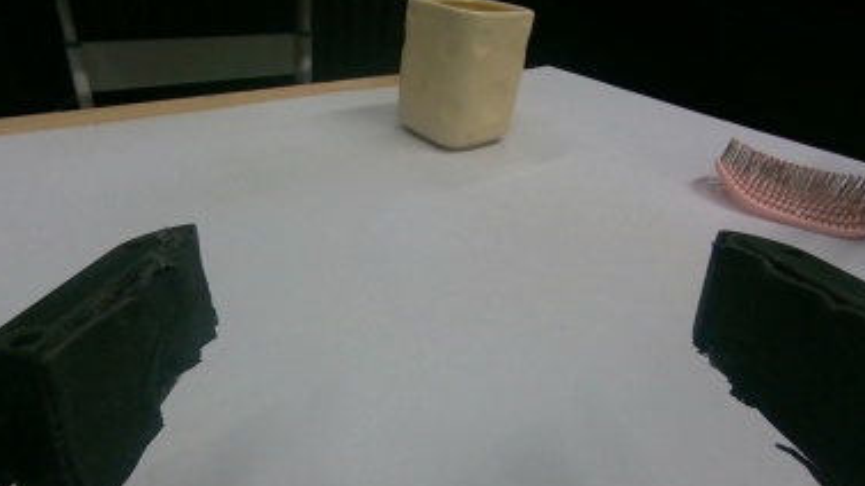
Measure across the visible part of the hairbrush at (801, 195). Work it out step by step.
Actual size ~ 4.6 cm
Opposite edges: (793, 226), (809, 166)
Apparent size = sqrt((809 - 793)**2 + (226 - 166)**2) = 62 px
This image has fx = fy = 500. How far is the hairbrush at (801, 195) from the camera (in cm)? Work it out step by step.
Depth = focal length * actual size / apparent size = 500 * 4.6 / 62 = 37.1 cm
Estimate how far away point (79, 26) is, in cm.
147.3
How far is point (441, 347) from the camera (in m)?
0.218
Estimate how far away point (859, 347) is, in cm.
6.3
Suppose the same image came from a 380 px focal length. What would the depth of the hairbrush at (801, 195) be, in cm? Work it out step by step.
Depth = focal length * actual size / apparent size = 380 * 4.6 / 62 = 28.2 cm
